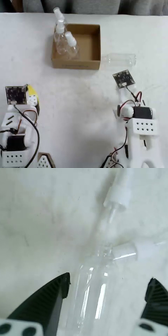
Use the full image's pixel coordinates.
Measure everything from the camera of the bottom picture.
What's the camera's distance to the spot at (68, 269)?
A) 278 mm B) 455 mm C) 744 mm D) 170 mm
D)
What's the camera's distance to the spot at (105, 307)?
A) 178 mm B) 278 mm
A)
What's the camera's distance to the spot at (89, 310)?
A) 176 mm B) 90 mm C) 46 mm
A)
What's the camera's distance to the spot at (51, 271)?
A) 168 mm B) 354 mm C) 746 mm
A)
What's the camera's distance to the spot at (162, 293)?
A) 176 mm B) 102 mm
B)
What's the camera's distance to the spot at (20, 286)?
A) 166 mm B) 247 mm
A)
